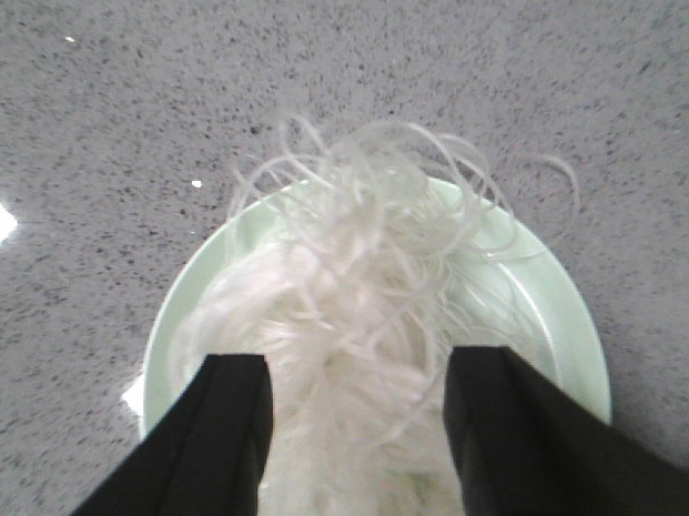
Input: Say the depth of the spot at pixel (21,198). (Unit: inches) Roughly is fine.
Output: 11 inches
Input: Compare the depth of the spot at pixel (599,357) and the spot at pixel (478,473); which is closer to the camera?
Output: the spot at pixel (478,473)
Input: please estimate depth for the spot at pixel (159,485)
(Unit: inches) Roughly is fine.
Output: 3 inches
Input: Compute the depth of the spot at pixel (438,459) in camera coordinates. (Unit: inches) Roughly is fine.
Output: 8 inches
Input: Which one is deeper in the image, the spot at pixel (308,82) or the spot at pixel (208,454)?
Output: the spot at pixel (308,82)
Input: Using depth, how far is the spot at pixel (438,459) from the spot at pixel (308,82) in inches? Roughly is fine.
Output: 8 inches
